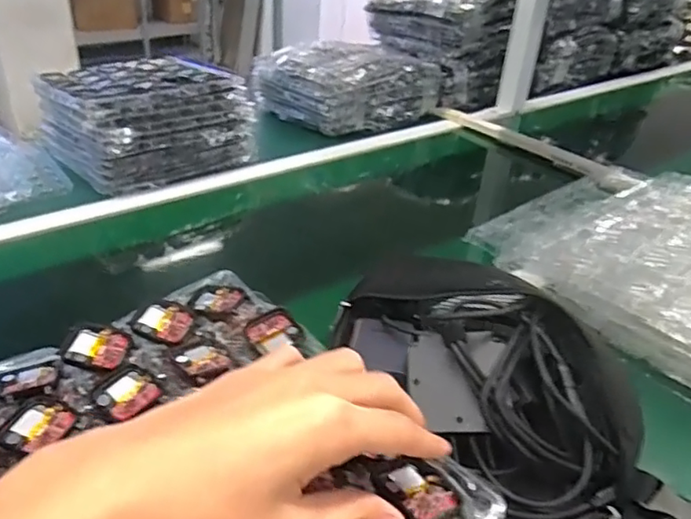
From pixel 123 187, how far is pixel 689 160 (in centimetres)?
114.2

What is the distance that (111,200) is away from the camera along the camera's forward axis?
2.755 feet

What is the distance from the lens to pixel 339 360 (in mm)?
305

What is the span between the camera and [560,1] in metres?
1.36

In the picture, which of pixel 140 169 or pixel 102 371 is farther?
pixel 140 169

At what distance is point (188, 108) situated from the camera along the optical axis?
87.4 cm

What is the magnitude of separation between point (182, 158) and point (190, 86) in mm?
111

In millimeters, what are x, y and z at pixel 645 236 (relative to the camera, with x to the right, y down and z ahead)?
(300, -23, 632)

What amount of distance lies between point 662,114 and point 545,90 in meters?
0.58

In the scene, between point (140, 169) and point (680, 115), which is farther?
point (680, 115)

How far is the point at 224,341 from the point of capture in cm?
42.9

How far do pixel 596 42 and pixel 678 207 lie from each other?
0.93 meters

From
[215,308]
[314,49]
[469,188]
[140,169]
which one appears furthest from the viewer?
[469,188]

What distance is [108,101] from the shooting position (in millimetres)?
822

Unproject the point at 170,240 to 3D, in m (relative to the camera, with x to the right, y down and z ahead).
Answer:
(-0.293, -0.032, 0.965)

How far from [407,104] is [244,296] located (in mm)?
818

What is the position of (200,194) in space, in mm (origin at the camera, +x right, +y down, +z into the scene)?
(-234, -104, 933)

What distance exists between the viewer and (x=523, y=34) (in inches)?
48.31

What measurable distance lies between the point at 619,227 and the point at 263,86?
783 millimetres

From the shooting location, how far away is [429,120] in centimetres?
121.3

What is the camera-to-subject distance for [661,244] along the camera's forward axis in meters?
0.62

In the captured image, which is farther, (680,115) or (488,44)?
(680,115)

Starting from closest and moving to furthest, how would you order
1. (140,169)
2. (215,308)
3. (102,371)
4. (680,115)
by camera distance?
(102,371)
(215,308)
(140,169)
(680,115)
